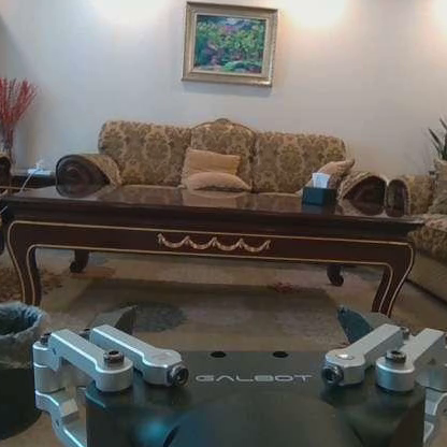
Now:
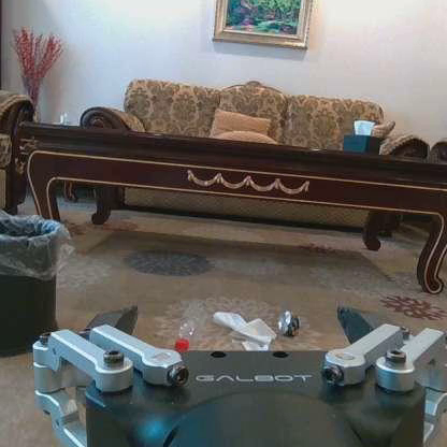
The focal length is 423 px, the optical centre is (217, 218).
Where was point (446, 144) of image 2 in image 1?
[400, 182]
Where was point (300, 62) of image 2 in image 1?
[266, 98]
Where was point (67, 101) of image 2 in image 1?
[41, 142]
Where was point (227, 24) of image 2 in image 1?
[195, 64]
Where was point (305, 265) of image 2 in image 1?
[272, 310]
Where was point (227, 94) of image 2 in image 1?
[197, 132]
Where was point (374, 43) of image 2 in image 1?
[334, 80]
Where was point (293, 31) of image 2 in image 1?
[258, 70]
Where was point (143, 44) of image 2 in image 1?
[115, 85]
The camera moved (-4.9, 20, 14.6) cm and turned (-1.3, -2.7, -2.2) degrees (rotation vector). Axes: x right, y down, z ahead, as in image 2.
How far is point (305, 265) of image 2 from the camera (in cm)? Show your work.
Match in image 1: (272, 310)
Lens distortion: small
With the camera's turn undone = (272, 310) rotated by (1.3, 2.7, 2.2) degrees = (289, 303)
Parallax in y = 303 − 265 = 38 px
Pixels from centre = 303 − 218 = 85 px
Depth = (focal length × move down − pixels from centre × move ahead) / parallax = (423 × 20 − 85 × 14.6) / 38 = (8460 − 1241) / 38 = 7219 / 38 = 190.0 cm
